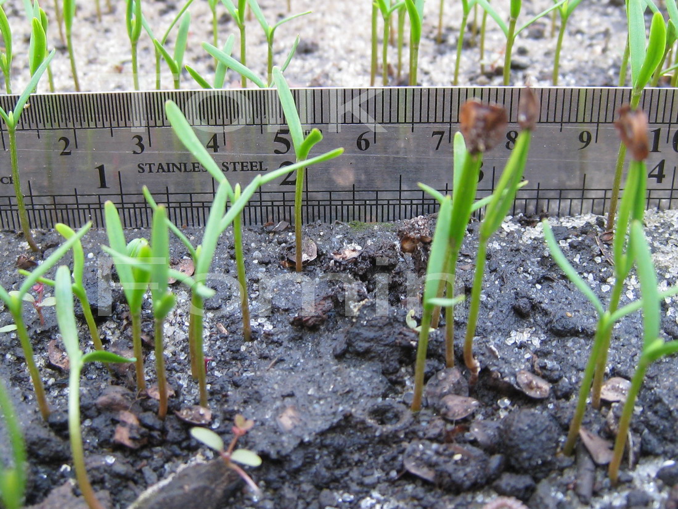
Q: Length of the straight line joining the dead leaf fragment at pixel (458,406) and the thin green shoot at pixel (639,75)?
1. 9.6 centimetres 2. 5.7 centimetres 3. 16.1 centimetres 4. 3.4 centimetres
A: 2
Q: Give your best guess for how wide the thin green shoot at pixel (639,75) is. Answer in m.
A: 0.003 metres
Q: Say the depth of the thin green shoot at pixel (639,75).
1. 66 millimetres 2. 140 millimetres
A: 2
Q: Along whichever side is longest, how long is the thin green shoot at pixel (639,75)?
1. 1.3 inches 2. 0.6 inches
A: 1
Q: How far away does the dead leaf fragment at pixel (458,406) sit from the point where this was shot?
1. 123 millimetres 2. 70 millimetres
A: 1
